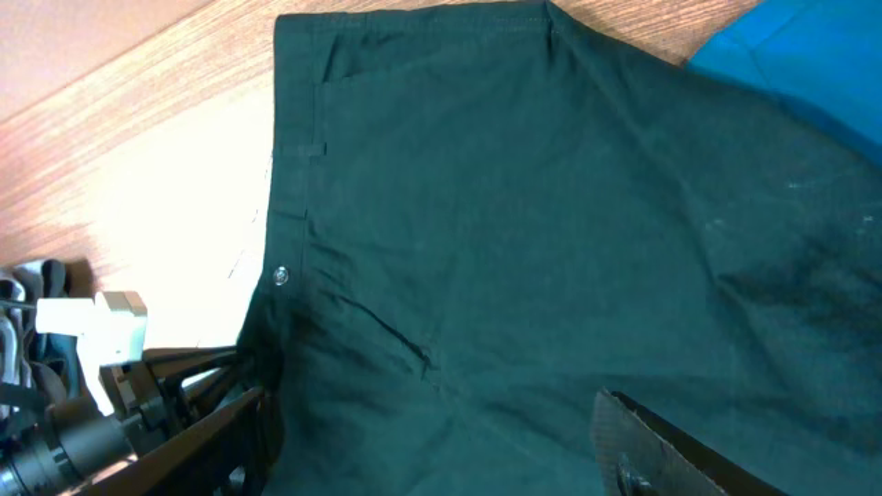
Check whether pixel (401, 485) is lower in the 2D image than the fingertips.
yep

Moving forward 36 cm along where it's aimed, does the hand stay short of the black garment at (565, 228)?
nope

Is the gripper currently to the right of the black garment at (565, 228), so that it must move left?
nope

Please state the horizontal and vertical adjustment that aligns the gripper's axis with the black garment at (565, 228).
right 8.6 cm and down 4.3 cm

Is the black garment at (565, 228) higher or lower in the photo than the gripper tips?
higher

